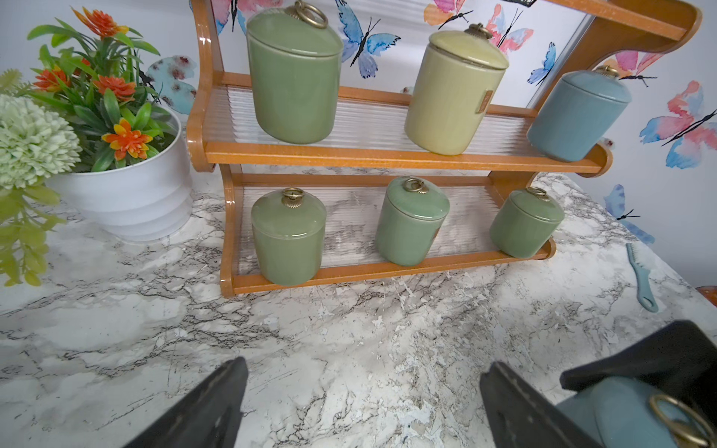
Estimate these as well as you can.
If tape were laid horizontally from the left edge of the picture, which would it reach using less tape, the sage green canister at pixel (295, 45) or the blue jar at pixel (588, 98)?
The sage green canister.
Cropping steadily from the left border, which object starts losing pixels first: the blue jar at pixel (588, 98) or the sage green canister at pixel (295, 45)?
The sage green canister.
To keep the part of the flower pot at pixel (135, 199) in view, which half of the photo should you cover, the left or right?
Right.
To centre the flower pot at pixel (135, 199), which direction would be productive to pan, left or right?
Left.
